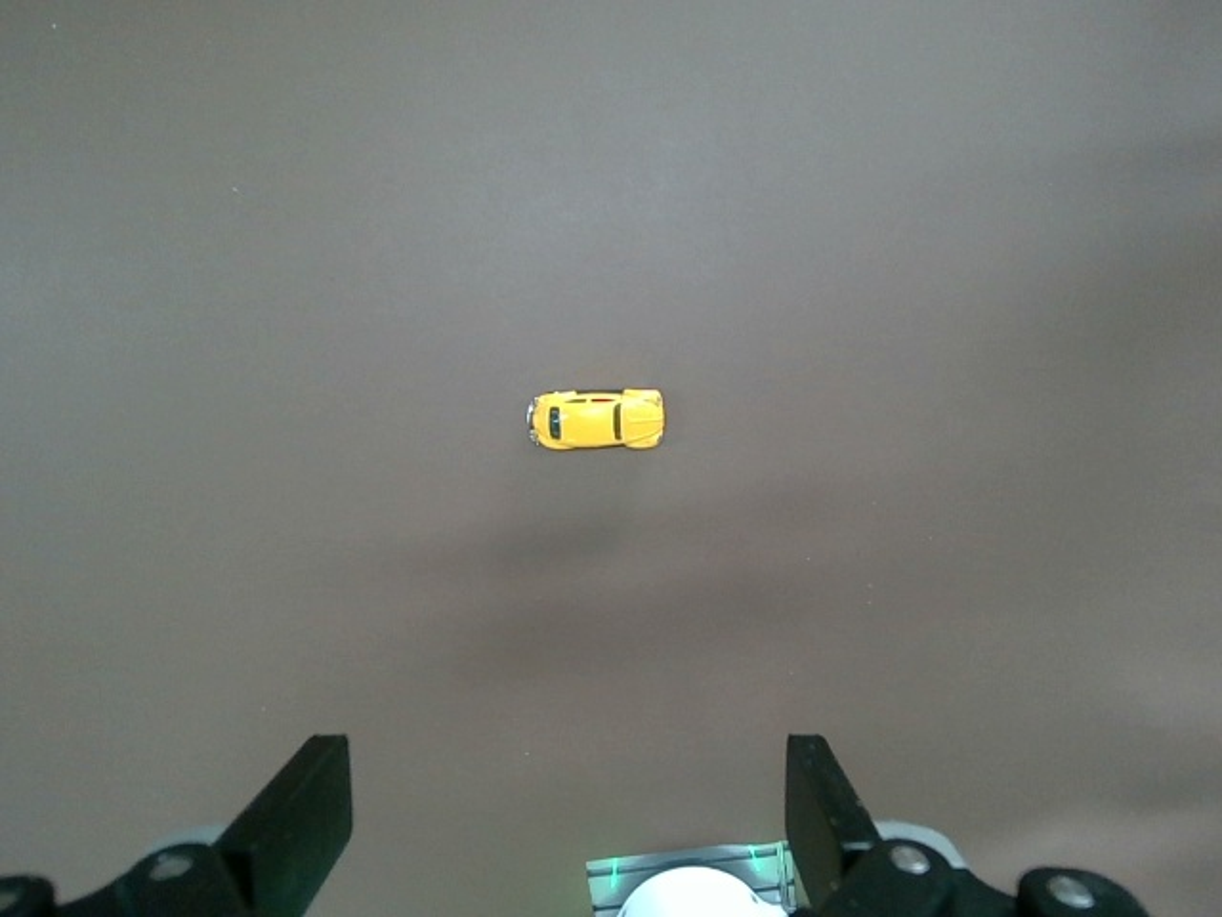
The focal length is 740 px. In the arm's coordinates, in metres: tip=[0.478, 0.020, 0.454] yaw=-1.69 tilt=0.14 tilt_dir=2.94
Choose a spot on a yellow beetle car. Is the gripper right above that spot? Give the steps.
Yellow beetle car: at (583, 419)
Spot straight below the gripper: (609, 424)
Gap right in the picture ≈ -0.021 m
Gap up in the picture ≈ 0.005 m
Picture right, in the arm's axes = (cos(yaw), sin(yaw)) = (cos(-1.69), sin(-1.69)) = (-0.119, -0.993)
Picture up, in the arm's axes = (-sin(yaw), cos(yaw)) = (0.993, -0.119)
Move = gap right × picture right + gap up × picture up = -0.021 × (-0.119, -0.993) + 0.005 × (0.993, -0.119) = (0.007, 0.020) m
Goal = tip + move = (0.478, 0.020) + (0.007, 0.020) = (0.485, 0.040) m
Length of the move = √(0.007² + 0.020²) = 0.021 m
Lined up (within 0.02 m)? 0.021 ≥ 0.02, so no
